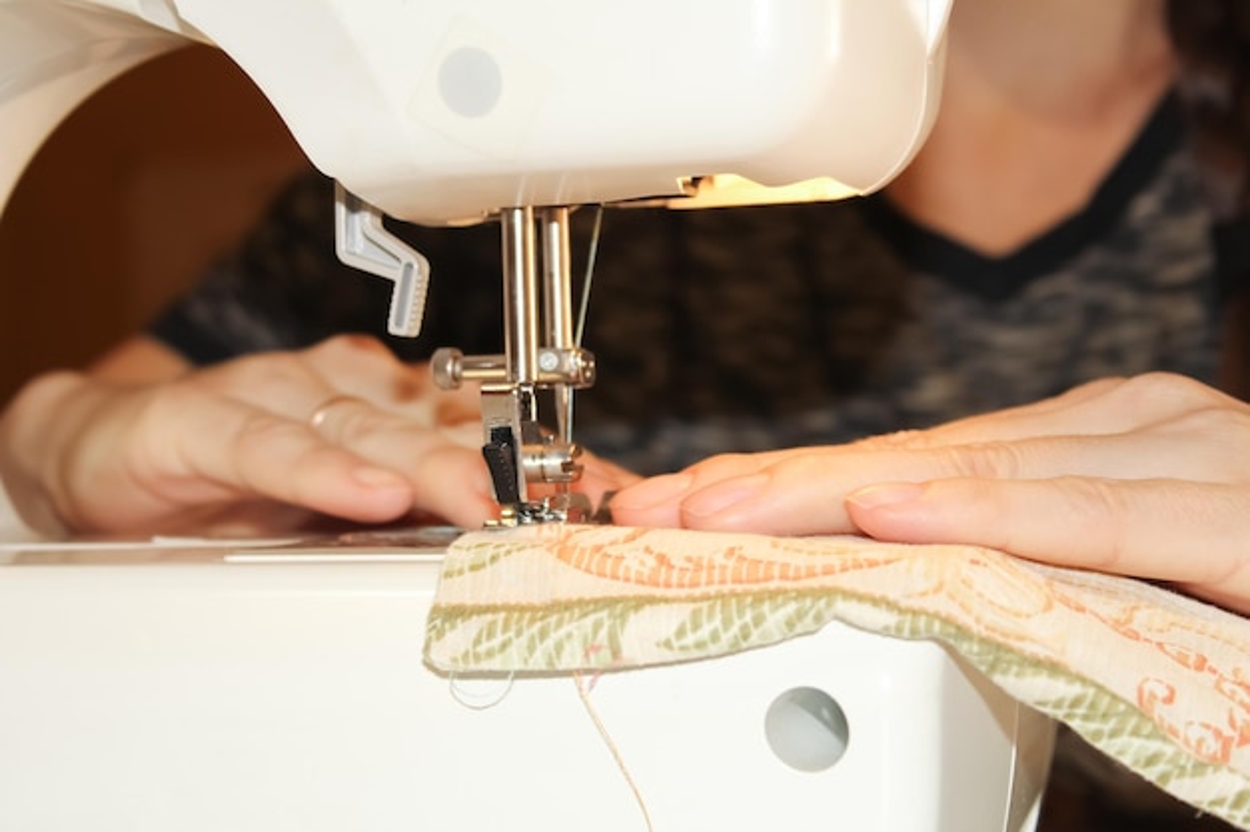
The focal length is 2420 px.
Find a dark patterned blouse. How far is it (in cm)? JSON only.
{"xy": [775, 306], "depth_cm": 80.4}
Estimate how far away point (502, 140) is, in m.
0.454
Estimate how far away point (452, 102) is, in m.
0.455
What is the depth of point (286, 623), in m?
0.451
